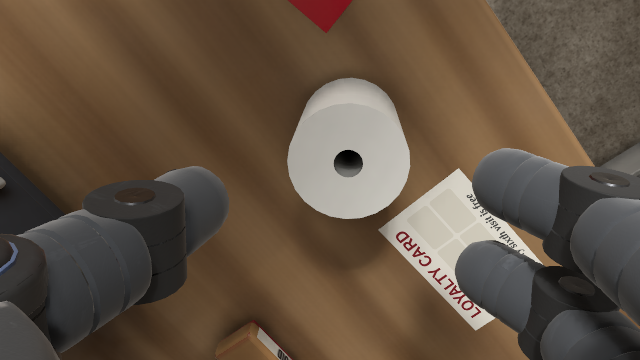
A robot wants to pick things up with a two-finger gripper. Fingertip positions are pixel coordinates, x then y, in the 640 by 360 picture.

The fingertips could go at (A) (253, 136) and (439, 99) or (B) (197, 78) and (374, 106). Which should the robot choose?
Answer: A

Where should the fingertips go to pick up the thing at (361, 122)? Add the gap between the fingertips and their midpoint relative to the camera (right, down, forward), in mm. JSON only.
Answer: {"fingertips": [[271, 138], [425, 144]], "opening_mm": 71, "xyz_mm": [13, -18, 229]}

